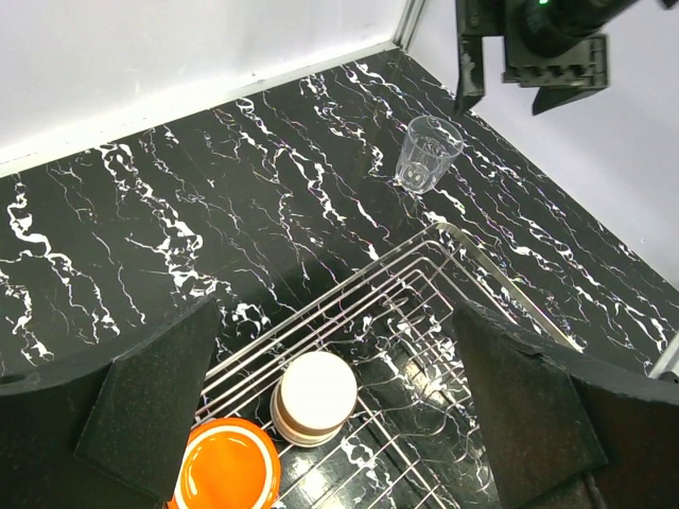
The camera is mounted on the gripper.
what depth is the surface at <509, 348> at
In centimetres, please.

10.4cm.

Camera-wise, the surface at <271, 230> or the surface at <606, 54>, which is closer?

Going with the surface at <606, 54>.

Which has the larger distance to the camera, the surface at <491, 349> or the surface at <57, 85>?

The surface at <57, 85> is further away.

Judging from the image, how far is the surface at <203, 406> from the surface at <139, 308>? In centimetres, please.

About 13.9cm, straight-line.

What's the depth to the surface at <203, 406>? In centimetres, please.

I'd estimate 41.2cm.

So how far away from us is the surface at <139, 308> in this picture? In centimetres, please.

Around 46.4cm.

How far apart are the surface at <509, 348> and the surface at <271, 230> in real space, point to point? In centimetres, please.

I'd say 47.3cm.

